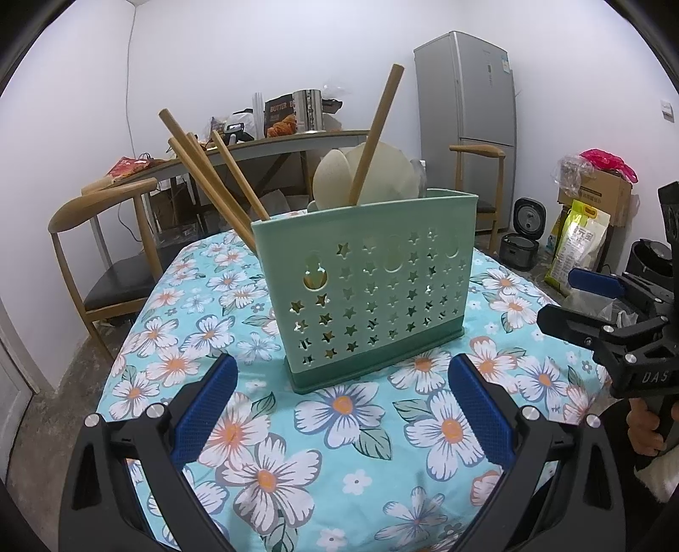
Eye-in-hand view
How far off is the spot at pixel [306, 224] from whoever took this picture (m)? 0.150 m
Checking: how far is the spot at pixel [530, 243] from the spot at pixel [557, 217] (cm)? 51.9 cm
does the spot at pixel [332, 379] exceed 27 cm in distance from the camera no
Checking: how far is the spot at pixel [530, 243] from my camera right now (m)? 1.307 m
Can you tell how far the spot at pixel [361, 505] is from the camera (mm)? 112 mm
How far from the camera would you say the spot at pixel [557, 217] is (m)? 1.400 m
